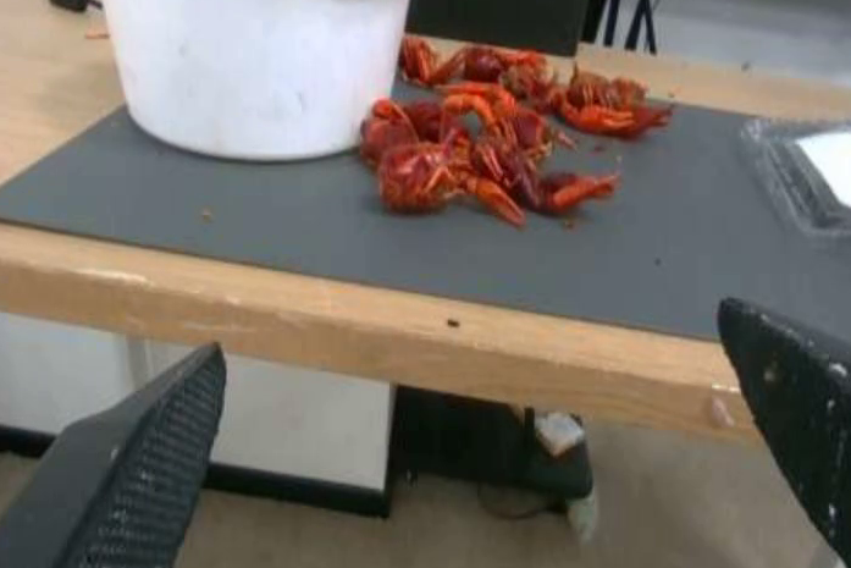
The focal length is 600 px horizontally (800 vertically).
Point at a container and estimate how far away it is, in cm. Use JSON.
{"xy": [258, 34], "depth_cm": 33.2}
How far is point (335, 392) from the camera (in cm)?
110.6
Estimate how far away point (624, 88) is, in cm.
52.8
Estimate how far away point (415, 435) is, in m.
1.298
